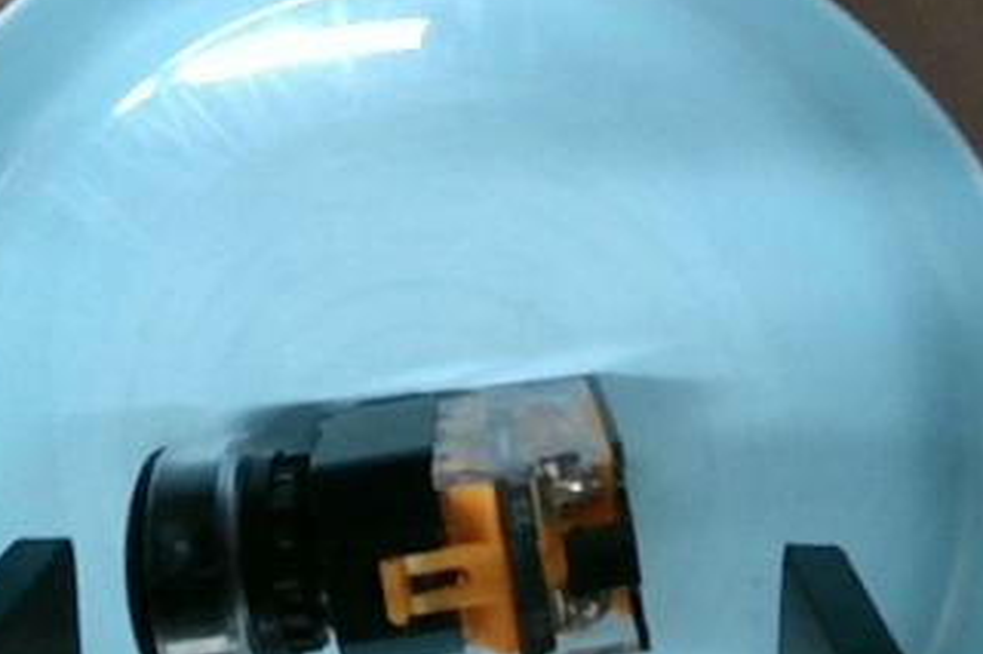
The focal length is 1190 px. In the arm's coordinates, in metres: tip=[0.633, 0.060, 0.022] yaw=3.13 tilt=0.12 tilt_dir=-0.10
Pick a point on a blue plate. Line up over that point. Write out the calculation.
Blue plate: at (388, 124)
Spot straight below the gripper: (429, 610)
Offset right in the picture ≈ -0.007 m
Offset up in the picture ≈ 0.067 m
Picture right, in the arm's axes = (cos(yaw), sin(yaw)) = (cos(3.13), sin(3.13)) = (-1.000, 0.012)
Picture up, in the arm's axes = (-sin(yaw), cos(yaw)) = (-0.012, -1.000)
Move = offset right × picture right + offset up × picture up = -0.007 × (-1.000, 0.012) + 0.067 × (-0.012, -1.000) = (0.006, -0.067) m
Goal = tip + move = (0.633, 0.060) + (0.006, -0.067) = (0.639, -0.007) m
Length of the move = √(0.006² + (-0.067)²) = 0.067 m
Lined up before moving (within 0.02 m)? 0.067 ≥ 0.02, so no
